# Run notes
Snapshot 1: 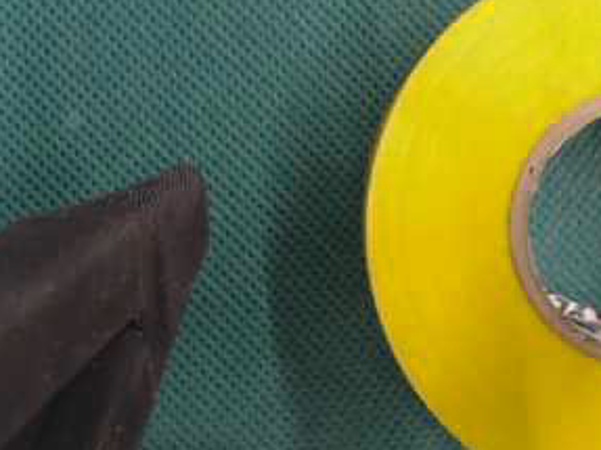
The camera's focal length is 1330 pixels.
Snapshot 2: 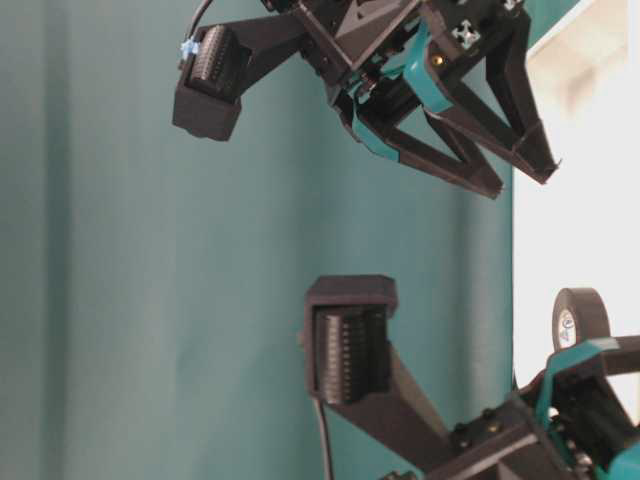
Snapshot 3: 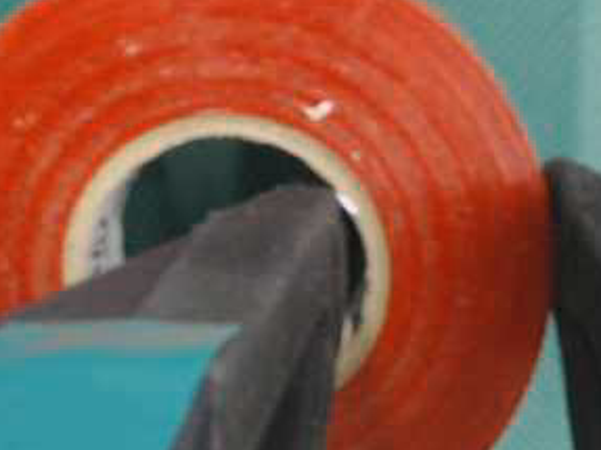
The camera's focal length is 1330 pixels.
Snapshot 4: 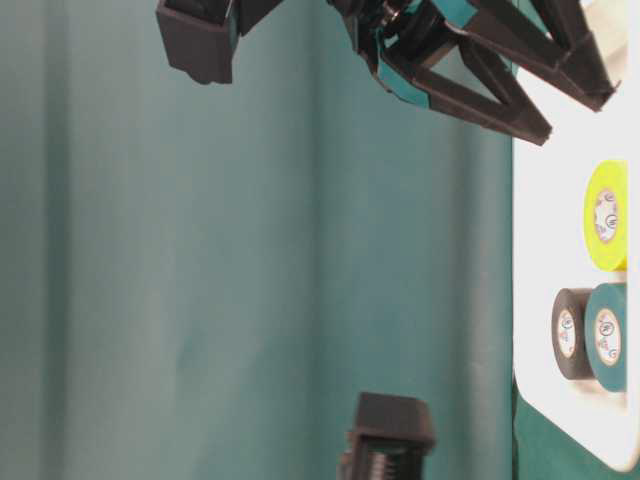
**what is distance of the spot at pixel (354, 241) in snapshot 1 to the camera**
About 19.0 centimetres

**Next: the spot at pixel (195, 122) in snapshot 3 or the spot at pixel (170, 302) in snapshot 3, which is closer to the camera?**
The spot at pixel (170, 302) in snapshot 3

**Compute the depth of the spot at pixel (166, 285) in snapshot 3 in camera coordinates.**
About 10.9 centimetres

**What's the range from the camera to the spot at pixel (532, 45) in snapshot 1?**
About 17.2 centimetres

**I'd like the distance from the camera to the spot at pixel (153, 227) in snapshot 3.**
About 15.5 centimetres

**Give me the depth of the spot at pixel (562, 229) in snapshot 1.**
About 19.0 centimetres

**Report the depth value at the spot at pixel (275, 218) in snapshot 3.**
About 13.0 centimetres

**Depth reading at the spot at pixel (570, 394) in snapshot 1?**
About 17.2 centimetres

